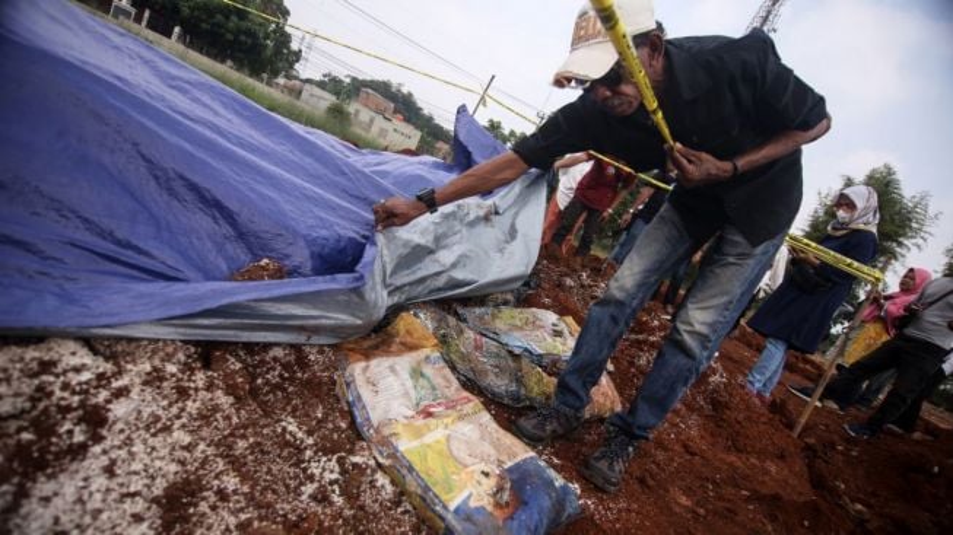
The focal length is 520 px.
[request] Could you tell me how long the black t-shirt at (x=708, y=121) is in the real world, in m? Leave out the unit.
[reply] 0.88
[request] Determine whether the black t-shirt at (x=708, y=121) is narrower than 1.1 m. Yes or no?
[reply] Yes
[request] Width across the black work boot at (x=546, y=424), please. Use m. Leave out the unit.
[reply] 0.11
[request] Is the black trousers at (x=907, y=375)'s width under 0.78 m? Yes or no?
[reply] Yes
[request] Estimate the real-world distance between the plastic-wrapped package at (x=515, y=356) and the black t-shirt at (x=708, y=121). Use m. Leave out the unit.
[reply] 0.98
